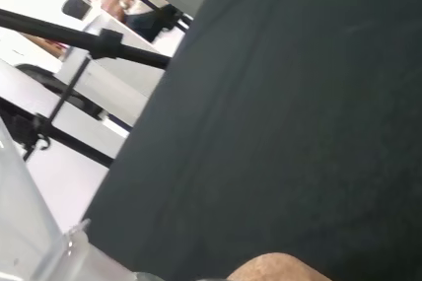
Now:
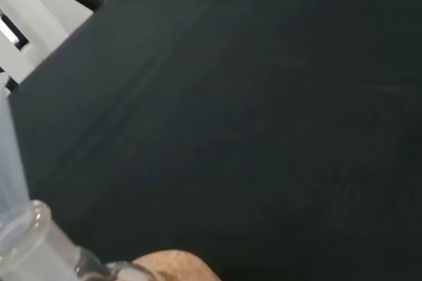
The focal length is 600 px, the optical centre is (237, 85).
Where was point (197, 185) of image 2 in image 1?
[285, 188]
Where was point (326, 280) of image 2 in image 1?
out of view
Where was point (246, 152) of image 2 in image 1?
[327, 135]
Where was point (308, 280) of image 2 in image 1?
out of view
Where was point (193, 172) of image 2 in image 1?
[279, 176]
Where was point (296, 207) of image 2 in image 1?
[392, 171]
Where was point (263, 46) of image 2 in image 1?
[321, 28]
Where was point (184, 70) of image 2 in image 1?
[251, 83]
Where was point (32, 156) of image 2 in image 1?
[131, 219]
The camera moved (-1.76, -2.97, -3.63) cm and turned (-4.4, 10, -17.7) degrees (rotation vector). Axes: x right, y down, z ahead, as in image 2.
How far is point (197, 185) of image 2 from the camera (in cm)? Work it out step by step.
Match in image 1: (285, 188)
Lens distortion: small
Corrected for the turn = (285, 188) rotated by (4.4, -10, 17.7) degrees = (155, 136)
Parallax in y = 136 − 185 = -49 px
Pixels from centre = 136 − 85 = 51 px
Depth = (focal length × move down − pixels from centre × move ahead) / parallax = (600 × (-2.97) − 51 × (-3.63)) / (-49) = (-1782 − (-185.13)) / (-49) = -1596.87 / (-49) = 32.6 cm
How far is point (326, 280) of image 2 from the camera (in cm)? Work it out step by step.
Match in image 1: out of view, so can't triangulate
Depth ≈ 22.8 cm
